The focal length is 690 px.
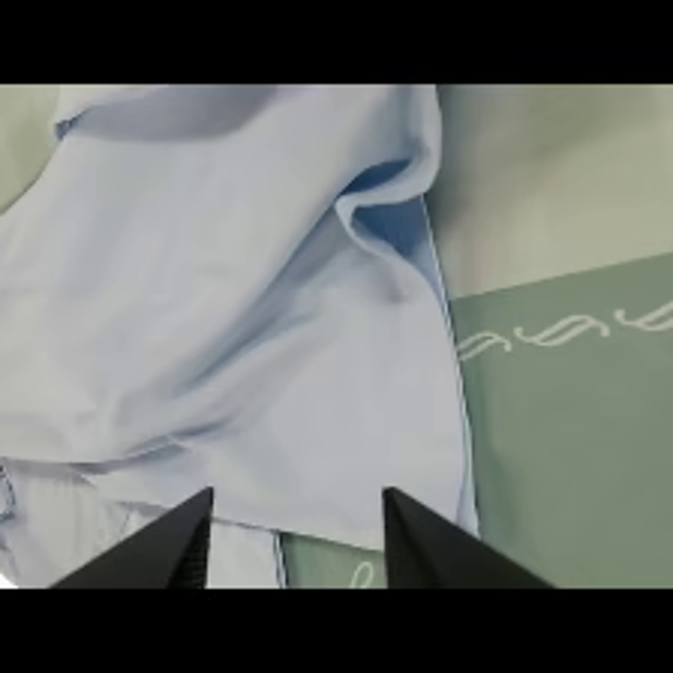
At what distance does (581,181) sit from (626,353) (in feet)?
0.20

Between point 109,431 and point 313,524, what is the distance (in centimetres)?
17.2

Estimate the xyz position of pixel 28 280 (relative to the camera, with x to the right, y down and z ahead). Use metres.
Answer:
(-0.178, -0.063, 0.466)

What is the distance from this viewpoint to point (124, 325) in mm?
413

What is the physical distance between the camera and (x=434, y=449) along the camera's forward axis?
29.7cm

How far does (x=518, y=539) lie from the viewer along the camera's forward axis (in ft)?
0.93

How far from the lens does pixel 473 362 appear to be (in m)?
0.28

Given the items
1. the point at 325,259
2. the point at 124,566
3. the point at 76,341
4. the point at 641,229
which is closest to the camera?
the point at 124,566

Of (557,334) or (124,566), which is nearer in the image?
(124,566)

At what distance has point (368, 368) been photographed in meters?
0.31

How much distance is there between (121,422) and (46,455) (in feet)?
0.35

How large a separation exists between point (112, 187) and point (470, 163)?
0.21 meters

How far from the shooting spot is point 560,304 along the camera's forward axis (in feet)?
0.81

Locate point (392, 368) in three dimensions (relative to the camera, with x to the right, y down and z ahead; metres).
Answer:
(0.044, -0.003, 0.302)

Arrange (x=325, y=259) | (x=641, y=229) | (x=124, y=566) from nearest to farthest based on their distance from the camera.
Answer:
(x=124, y=566), (x=641, y=229), (x=325, y=259)

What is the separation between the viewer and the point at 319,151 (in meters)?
0.29

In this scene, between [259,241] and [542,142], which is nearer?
[542,142]

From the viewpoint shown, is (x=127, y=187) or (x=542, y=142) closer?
(x=542, y=142)

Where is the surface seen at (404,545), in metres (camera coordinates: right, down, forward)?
(0.028, 0.043, 0.173)

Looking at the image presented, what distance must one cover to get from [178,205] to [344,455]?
154mm

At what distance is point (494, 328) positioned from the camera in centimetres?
26.6

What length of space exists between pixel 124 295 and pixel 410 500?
269 millimetres

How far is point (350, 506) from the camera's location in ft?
1.11
